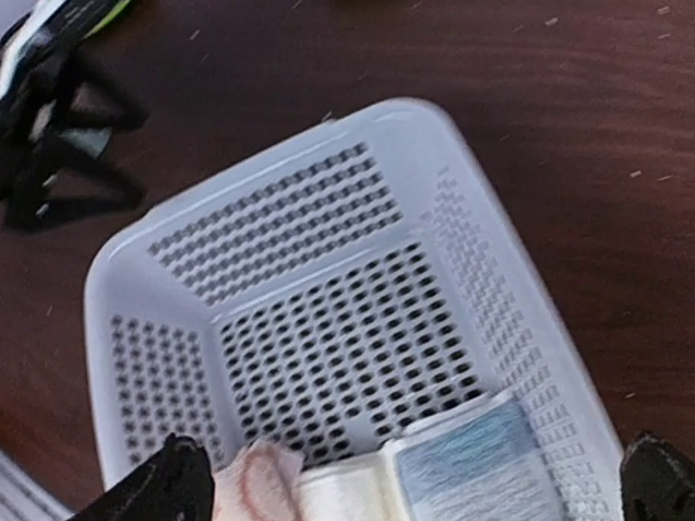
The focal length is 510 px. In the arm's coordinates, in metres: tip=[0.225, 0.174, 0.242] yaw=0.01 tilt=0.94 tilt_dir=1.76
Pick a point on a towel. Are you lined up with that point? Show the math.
Towel: pixel (473, 472)
Spot straight below the gripper: (492, 460)
Offset right in the image ≈ -0.010 m
Offset up in the image ≈ -0.006 m
Image right, in the arm's axes = (cos(yaw), sin(yaw)) = (cos(0.01), sin(0.01)) = (1.000, 0.010)
Image up, in the arm's axes = (-sin(yaw), cos(yaw)) = (-0.010, 1.000)
Move = offset right · image right + offset up · image up = -0.010 · (1.000, 0.010) + (-0.006) · (-0.010, 1.000) = (-0.010, -0.006) m
Goal = tip + move = (0.225, 0.174) + (-0.010, -0.006) = (0.215, 0.168) m
Distance to move = √((-0.010)² + (-0.006)²) = 0.012 m
Lined up (within 0.02 m)? 0.012 < 0.02, so yes
